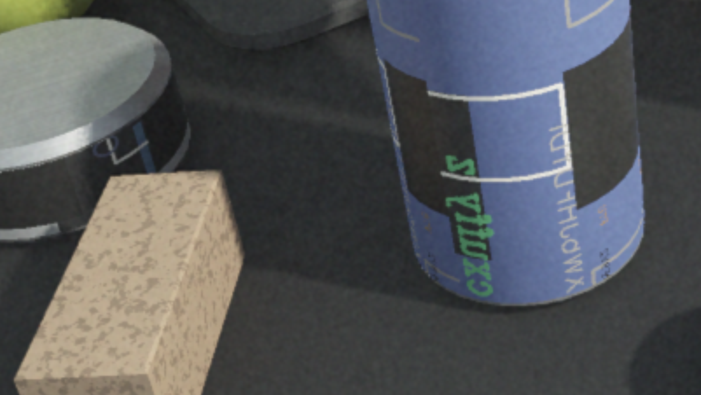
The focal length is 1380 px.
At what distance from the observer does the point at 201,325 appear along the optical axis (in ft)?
1.213

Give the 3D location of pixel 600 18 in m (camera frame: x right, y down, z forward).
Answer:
(0.060, -0.043, 0.324)

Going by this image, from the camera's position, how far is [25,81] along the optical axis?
44.6cm

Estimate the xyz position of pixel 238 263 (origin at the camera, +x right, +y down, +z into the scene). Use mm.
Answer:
(-32, 19, 404)

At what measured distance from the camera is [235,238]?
1.319 feet

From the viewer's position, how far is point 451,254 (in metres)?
0.365

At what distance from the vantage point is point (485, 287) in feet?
1.199

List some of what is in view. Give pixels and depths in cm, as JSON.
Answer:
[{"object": "box", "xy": [133, 324], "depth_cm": 34.4}, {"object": "can", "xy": [504, 42], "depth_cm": 31.8}]

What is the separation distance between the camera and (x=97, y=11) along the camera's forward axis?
55.5 centimetres

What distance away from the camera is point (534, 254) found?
0.355 meters

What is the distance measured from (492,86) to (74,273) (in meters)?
0.120

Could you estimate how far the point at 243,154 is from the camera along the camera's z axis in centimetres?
45.5
